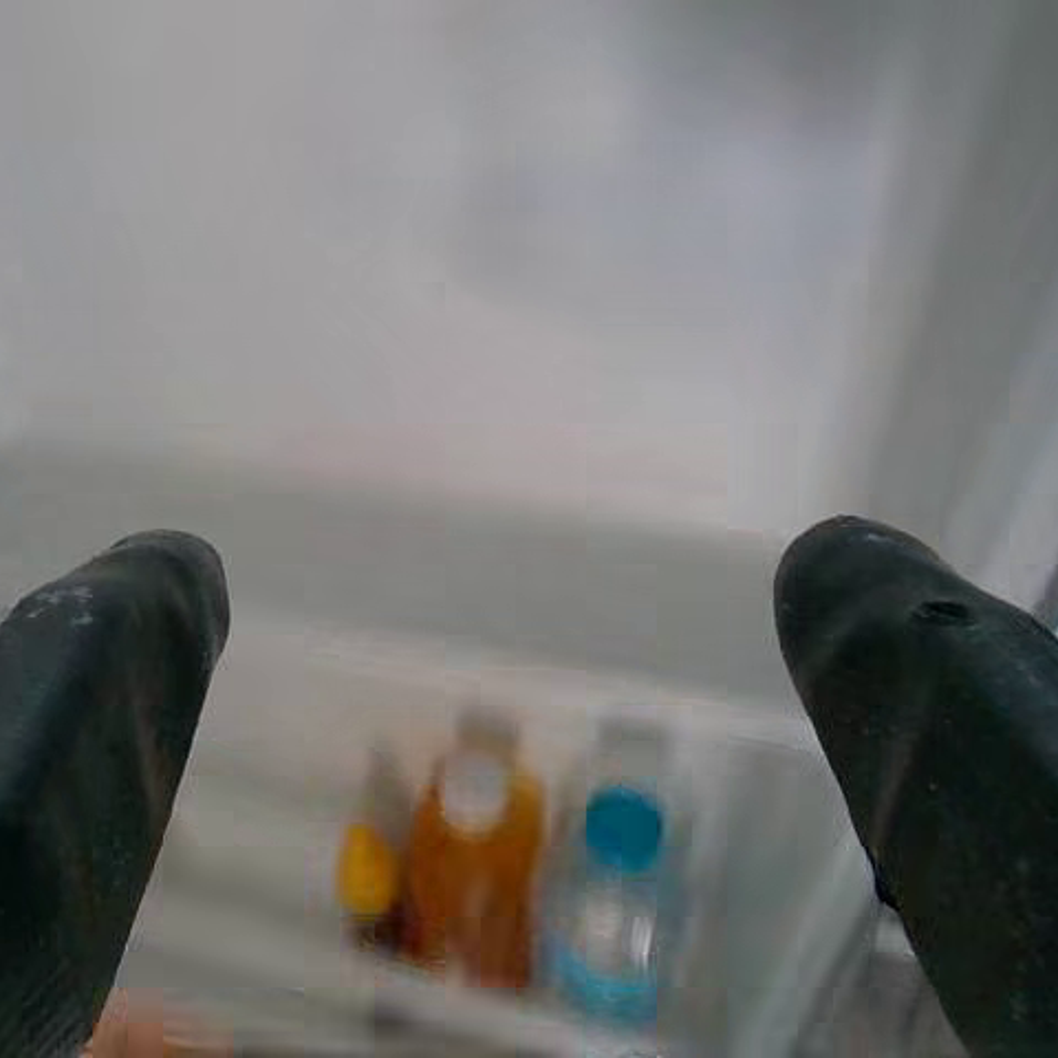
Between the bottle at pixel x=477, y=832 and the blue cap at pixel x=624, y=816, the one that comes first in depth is the blue cap.
